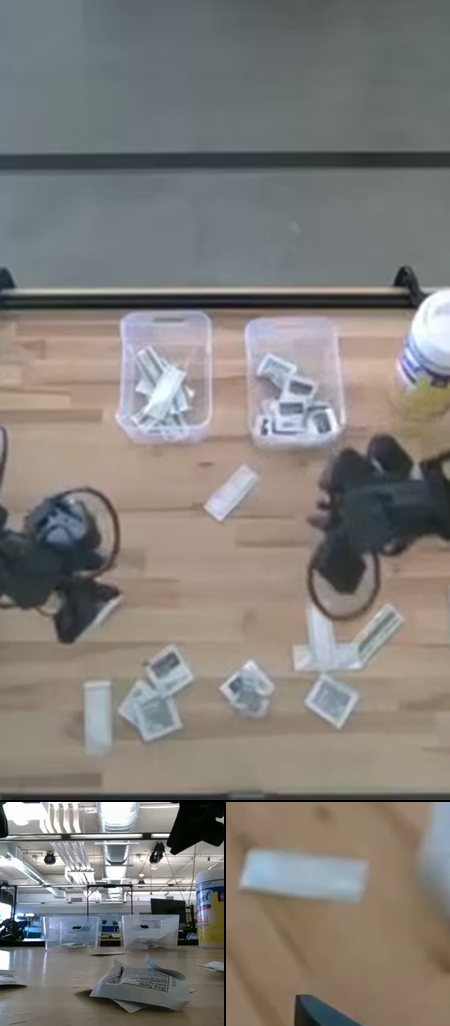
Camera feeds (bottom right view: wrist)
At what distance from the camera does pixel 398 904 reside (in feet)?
1.036

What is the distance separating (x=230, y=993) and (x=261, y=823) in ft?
0.462

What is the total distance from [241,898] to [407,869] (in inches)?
4.89

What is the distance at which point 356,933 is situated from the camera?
11.95 inches

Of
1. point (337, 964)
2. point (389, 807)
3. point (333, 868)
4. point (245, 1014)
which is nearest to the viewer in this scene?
point (245, 1014)

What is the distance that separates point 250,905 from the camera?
0.303 m

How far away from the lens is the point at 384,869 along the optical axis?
0.326m

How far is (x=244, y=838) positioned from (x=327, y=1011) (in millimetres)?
254

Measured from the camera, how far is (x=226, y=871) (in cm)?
31.2

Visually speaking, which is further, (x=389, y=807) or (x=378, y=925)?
(x=389, y=807)

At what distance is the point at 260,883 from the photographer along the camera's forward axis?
1.012 ft

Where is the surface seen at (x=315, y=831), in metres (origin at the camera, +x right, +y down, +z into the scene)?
(-0.019, -0.065, 0.333)

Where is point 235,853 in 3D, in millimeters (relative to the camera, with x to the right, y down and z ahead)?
(-81, -49, 318)

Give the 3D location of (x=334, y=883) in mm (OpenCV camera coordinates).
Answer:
(-4, -22, 314)

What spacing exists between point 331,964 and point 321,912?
0.040 metres

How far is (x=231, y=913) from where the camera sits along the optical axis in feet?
0.980

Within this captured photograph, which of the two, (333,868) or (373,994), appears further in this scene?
(333,868)

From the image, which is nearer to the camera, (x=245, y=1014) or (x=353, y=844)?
(x=245, y=1014)

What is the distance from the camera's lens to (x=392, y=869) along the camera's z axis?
1.071ft

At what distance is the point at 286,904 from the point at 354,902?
0.163ft

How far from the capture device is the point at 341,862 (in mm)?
322

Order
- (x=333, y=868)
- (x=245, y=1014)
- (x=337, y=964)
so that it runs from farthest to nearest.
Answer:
(x=333, y=868)
(x=337, y=964)
(x=245, y=1014)

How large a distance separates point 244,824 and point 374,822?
10.2 cm
